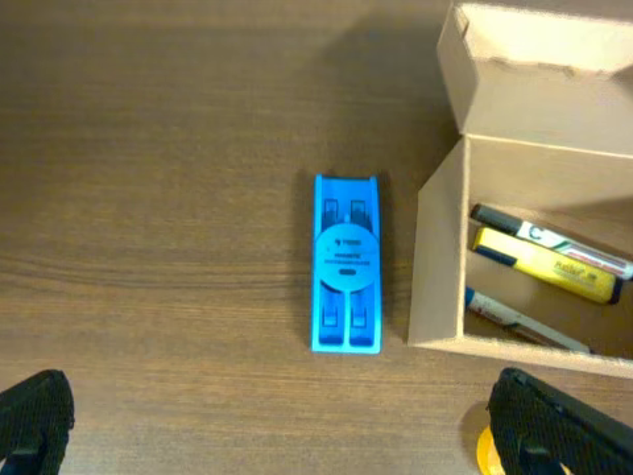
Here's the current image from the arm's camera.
excess range of the spot at pixel [285, 380] relative to the spot at pixel [456, 219] = 2.1 inches
front-most of the spot at pixel [620, 31], the spot at pixel [538, 420] = the spot at pixel [538, 420]
spatial distance the spot at pixel [28, 339] to the spot at pixel [285, 380] = 8.4 inches
the spot at pixel [28, 339] z distance from camera = 13.1 inches
the spot at pixel [627, 319] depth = 14.4 inches
camera depth of the spot at pixel [183, 404] = 12.9 inches
